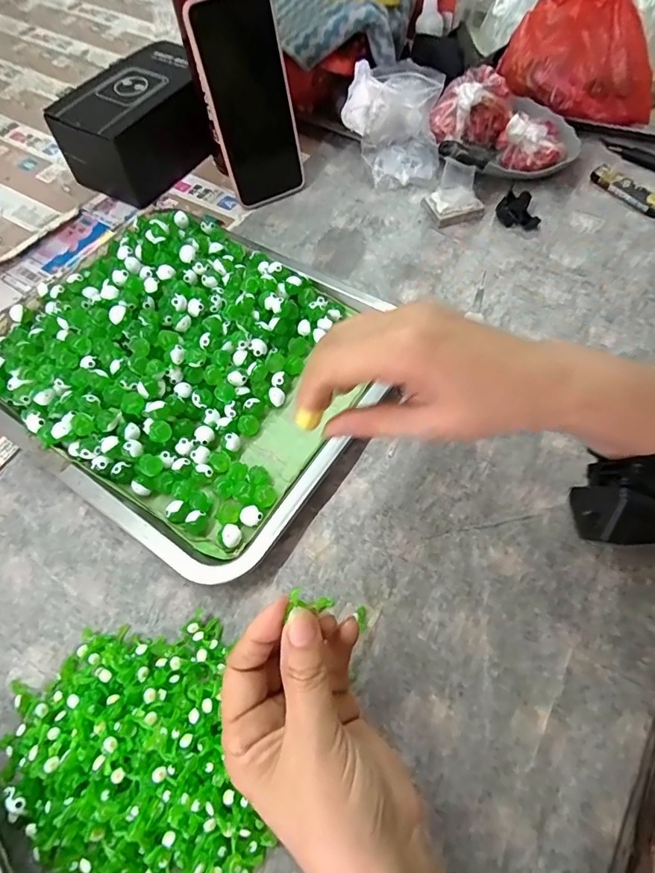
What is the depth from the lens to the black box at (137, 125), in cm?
50.5
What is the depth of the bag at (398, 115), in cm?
49.4
